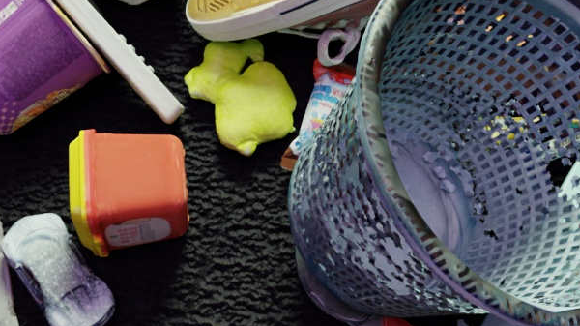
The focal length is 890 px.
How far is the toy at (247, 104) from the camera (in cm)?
70.9
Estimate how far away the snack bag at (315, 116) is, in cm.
70.2
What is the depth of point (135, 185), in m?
0.605
